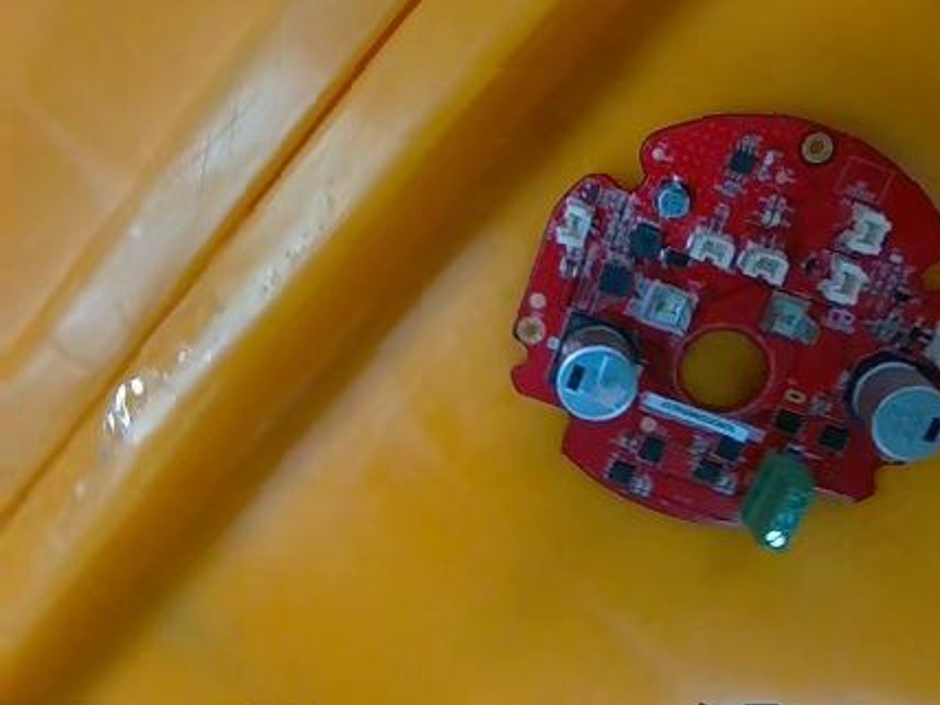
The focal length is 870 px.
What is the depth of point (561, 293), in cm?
18.4
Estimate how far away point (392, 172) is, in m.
0.126
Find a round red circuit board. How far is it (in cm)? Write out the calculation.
Position in the image: (747, 326)
Opposite edges: (685, 522), (815, 123)
Size in pixels = √((815 − 685)² + (522 − 123)²) = 420 px
Physical size ≈ 9.1 cm
Distance from the camera = focal length × physical size ÷ size in pixels = 870 × 9.1 ÷ 420 = 18.9 cm
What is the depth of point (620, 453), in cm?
19.5
